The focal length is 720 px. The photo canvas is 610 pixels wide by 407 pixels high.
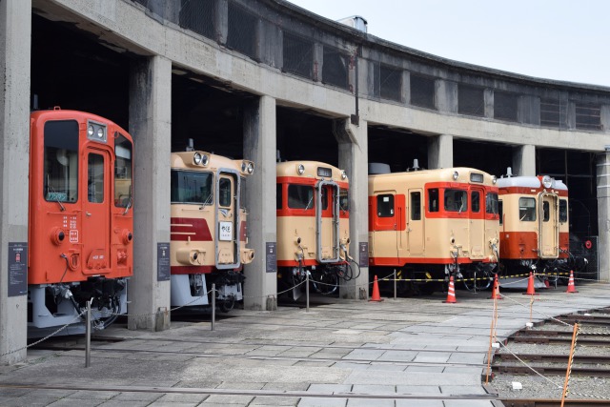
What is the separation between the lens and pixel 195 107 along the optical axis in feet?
67.5

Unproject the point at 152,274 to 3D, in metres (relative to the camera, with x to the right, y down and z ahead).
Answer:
(-2.98, 1.38, 14.04)

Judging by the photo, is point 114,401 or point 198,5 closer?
point 114,401

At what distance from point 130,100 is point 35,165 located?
3.89 meters

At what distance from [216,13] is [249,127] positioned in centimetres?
319

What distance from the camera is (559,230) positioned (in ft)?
80.9

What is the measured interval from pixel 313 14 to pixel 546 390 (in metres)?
13.3

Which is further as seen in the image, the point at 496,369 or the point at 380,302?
the point at 380,302

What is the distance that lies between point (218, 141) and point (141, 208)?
14.0 metres

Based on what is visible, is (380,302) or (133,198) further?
(380,302)

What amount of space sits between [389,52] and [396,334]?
11.8 m

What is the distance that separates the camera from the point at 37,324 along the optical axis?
11188mm

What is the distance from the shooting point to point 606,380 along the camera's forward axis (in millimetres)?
9836

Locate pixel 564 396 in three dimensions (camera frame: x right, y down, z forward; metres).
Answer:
(2.98, 2.22, 8.22)

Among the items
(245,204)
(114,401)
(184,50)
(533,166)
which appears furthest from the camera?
(533,166)

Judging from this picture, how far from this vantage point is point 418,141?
28562mm

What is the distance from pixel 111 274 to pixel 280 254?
270 inches

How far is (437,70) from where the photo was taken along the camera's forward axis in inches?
952

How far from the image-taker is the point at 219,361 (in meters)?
10.5

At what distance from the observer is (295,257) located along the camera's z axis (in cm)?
1902

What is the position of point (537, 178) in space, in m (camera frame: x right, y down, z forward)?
(7.90, -0.84, 24.34)

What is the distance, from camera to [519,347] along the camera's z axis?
12.5 metres

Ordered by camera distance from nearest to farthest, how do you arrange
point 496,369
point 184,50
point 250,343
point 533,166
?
point 496,369
point 250,343
point 184,50
point 533,166
